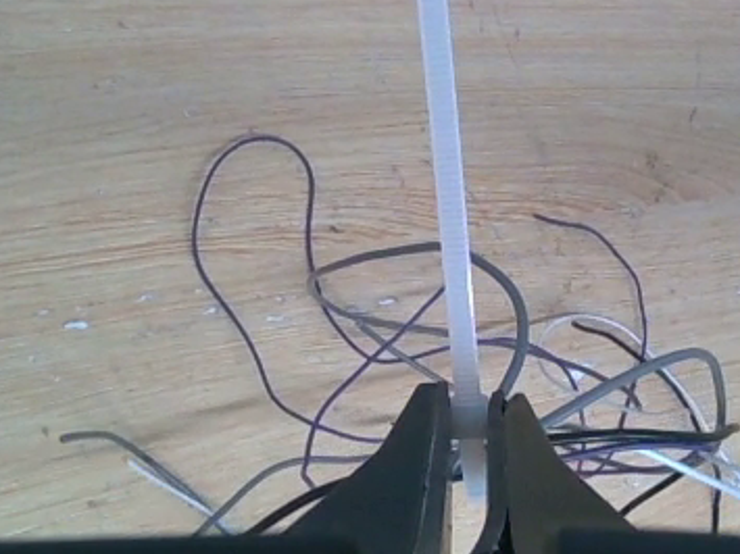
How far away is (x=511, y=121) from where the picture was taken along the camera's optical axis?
42.3 centimetres

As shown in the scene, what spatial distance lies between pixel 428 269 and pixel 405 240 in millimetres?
18

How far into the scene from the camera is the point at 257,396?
35.6 cm

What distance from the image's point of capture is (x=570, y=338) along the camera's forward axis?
0.408m

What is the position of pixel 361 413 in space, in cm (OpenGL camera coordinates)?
(-0.3, -6.2, -36.8)

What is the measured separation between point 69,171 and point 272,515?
0.165 metres

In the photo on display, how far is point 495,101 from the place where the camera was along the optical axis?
422 mm

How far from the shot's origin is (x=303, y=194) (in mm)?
381

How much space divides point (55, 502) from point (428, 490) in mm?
272

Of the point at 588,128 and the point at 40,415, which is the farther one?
the point at 588,128

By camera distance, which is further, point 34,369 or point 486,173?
point 486,173

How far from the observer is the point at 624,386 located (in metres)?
0.412

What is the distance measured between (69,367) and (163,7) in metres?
0.163

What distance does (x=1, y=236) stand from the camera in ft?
1.116

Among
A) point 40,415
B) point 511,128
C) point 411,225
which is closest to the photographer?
point 40,415

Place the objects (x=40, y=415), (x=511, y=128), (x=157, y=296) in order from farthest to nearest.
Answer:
1. (x=511, y=128)
2. (x=157, y=296)
3. (x=40, y=415)

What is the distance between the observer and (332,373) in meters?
0.368

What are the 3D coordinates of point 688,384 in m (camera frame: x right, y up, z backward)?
(0.173, -0.058, -0.425)

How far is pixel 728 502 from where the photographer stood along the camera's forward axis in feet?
1.371

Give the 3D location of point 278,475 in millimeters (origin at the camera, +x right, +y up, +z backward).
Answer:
(-39, -85, -352)

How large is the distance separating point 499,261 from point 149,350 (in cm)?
16.9

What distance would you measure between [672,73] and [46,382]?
364 millimetres

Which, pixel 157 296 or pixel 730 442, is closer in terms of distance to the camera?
pixel 157 296
